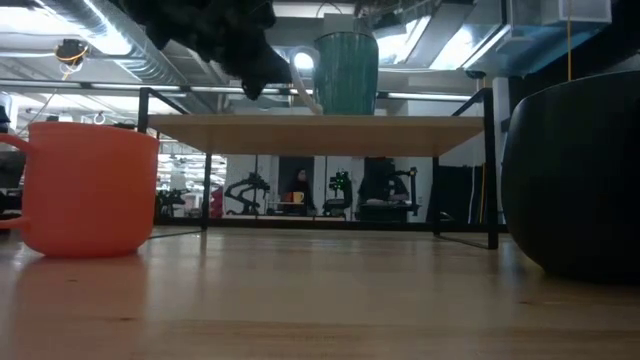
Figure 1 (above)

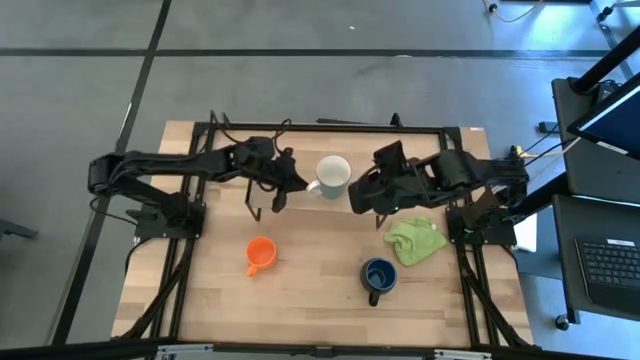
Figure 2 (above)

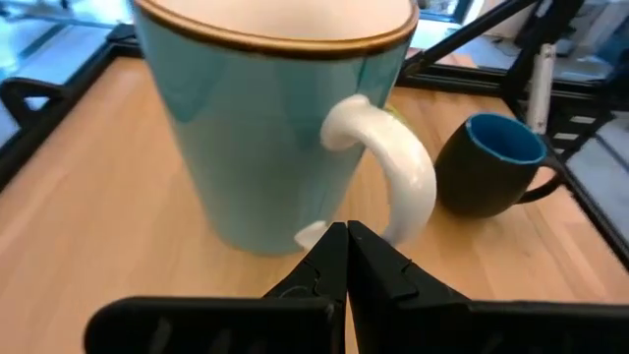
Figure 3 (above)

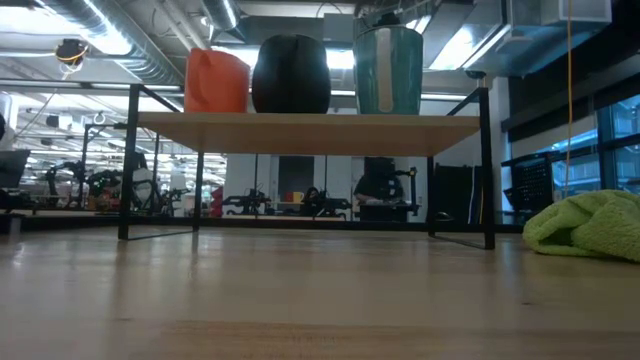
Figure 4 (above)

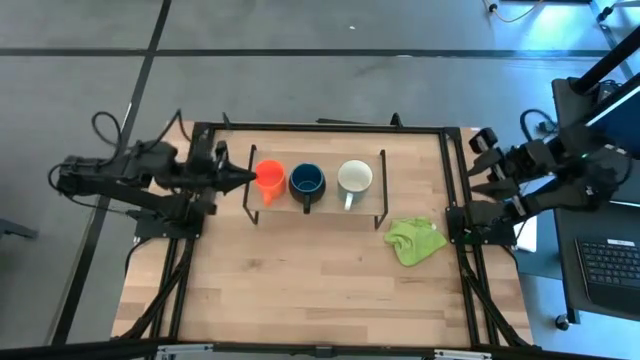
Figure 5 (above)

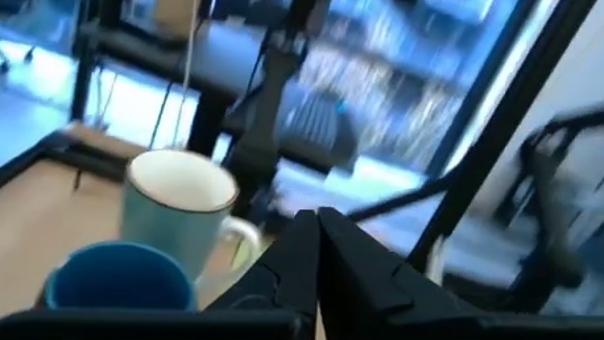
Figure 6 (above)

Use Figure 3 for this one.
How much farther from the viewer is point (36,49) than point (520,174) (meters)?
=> 1.621 m
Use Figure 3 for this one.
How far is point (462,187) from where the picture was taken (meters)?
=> 0.358 m
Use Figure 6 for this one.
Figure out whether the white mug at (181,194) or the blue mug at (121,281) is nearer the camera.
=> the blue mug
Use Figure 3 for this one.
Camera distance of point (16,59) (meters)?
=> 1.850 m
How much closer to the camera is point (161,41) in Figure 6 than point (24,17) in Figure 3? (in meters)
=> 1.097 m
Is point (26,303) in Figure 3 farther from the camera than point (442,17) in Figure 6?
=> no
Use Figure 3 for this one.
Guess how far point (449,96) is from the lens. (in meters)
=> 0.599 m
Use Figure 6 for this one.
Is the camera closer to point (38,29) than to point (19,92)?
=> no
